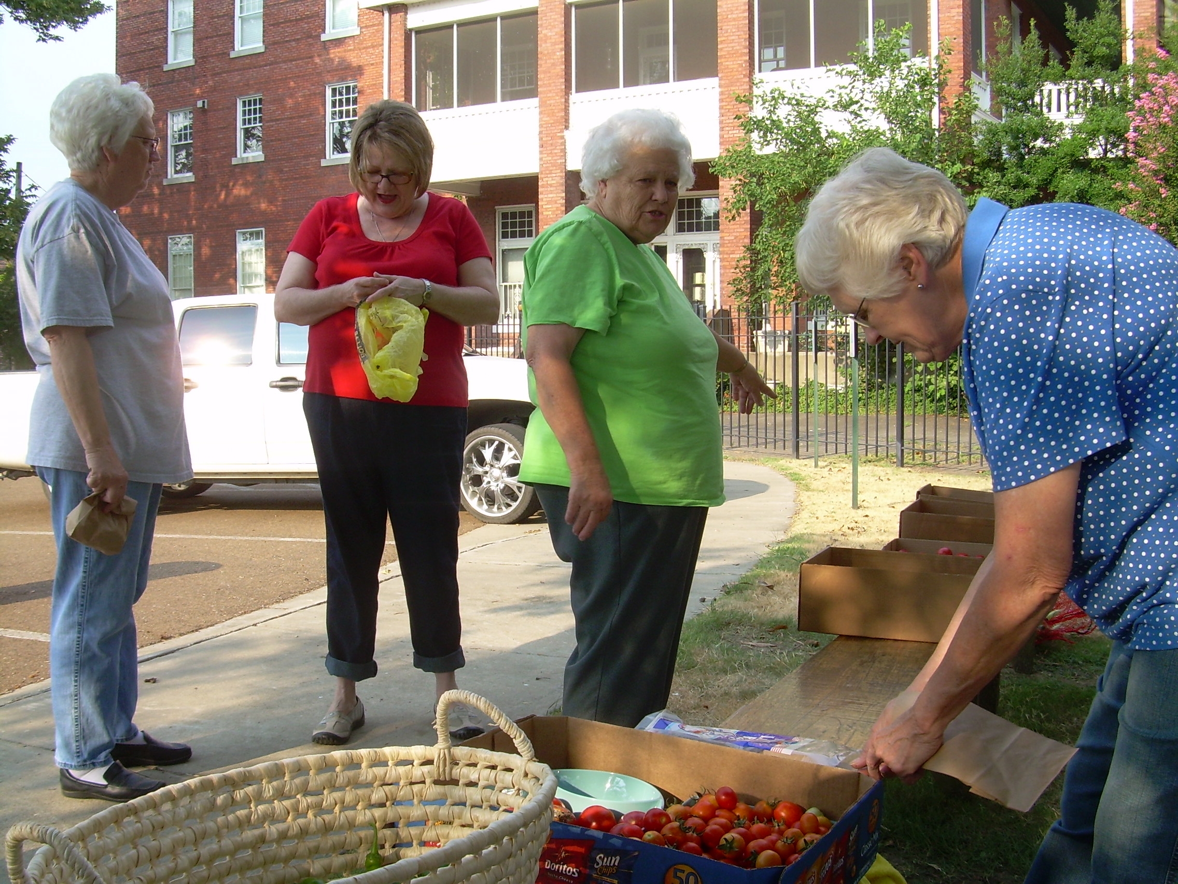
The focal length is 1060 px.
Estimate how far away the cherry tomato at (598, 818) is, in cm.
186.5
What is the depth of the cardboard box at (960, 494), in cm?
534.0
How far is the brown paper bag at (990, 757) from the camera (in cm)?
197.0
